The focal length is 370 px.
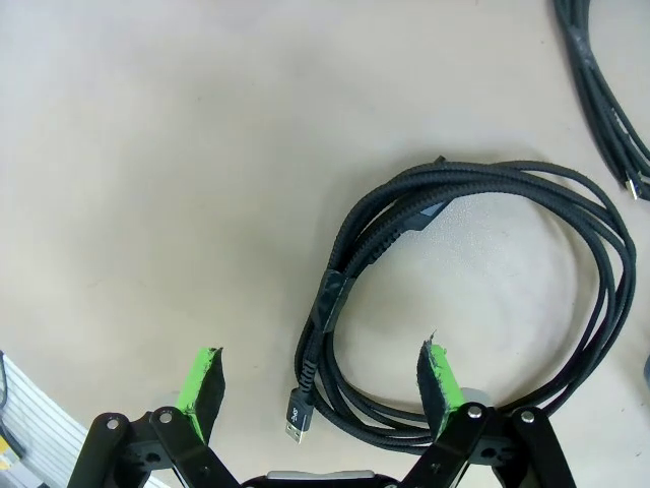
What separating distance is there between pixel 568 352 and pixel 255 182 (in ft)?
0.651

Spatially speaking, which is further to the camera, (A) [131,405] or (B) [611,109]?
(A) [131,405]

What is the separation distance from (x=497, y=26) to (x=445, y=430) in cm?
16.6

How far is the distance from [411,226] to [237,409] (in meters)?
0.144

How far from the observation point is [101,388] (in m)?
0.206

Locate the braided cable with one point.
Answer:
(330, 296)

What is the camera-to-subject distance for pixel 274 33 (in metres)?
0.142

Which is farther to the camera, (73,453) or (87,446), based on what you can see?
(73,453)

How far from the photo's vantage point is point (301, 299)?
177mm

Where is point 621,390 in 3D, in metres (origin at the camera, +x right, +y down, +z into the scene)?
(0.213, 0.099, 0.187)

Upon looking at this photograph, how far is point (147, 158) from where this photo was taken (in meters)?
0.161

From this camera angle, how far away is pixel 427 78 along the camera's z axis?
0.474 ft

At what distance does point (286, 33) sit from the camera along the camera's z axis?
0.142 meters

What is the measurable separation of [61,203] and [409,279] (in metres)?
0.193

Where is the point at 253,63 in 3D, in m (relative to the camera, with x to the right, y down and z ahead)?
(-0.031, -0.084, 0.147)

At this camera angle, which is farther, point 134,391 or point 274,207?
point 134,391

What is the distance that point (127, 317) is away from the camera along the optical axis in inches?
7.35

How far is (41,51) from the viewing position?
5.66 inches
